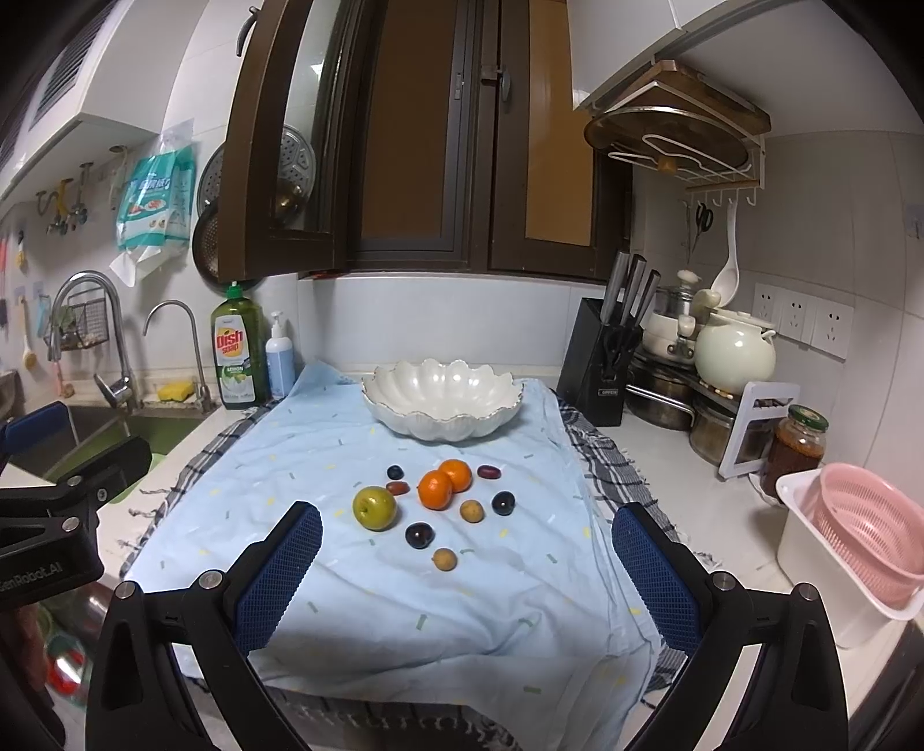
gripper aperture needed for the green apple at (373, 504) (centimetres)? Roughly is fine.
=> 5cm
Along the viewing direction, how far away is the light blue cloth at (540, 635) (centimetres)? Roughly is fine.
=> 24cm
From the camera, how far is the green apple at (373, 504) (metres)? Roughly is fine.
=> 0.35m
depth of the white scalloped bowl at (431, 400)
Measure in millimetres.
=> 701mm
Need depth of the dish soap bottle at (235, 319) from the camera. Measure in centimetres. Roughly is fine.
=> 57cm
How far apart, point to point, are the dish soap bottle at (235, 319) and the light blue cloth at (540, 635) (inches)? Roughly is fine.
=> 27in
